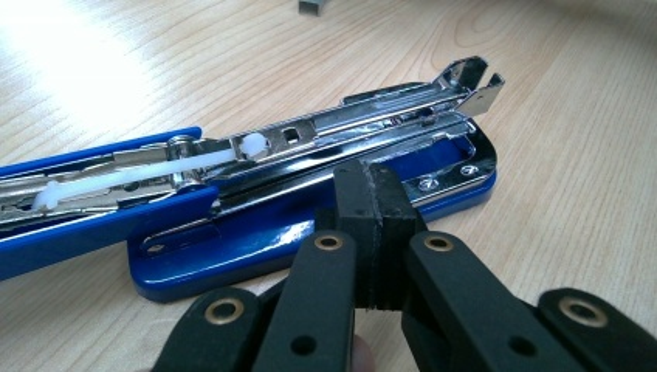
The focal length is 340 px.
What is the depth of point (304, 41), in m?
0.184
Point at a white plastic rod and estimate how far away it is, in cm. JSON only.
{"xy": [58, 191], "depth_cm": 8.5}
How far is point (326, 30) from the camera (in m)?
0.191
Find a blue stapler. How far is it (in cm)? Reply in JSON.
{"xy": [208, 202], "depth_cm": 9.1}
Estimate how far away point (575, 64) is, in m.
0.189
